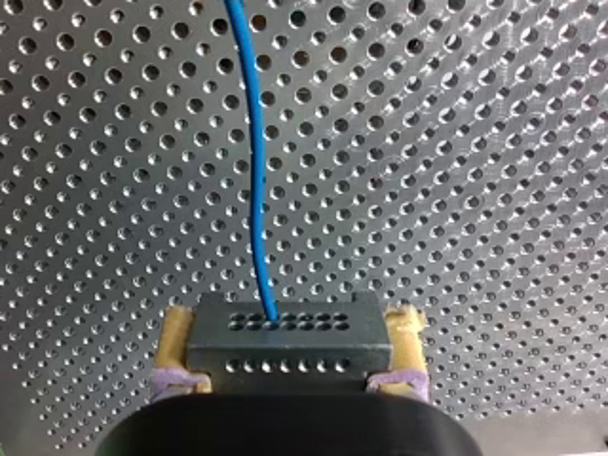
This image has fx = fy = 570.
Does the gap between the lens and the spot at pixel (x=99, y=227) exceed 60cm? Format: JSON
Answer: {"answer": false}
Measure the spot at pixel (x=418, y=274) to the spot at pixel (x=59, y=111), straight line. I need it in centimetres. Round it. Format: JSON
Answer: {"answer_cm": 25}
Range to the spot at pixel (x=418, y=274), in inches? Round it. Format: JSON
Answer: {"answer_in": 15}
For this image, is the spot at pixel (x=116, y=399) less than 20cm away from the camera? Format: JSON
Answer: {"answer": false}
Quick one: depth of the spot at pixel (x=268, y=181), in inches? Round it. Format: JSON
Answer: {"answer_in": 14}
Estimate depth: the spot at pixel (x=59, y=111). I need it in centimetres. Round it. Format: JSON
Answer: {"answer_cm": 32}
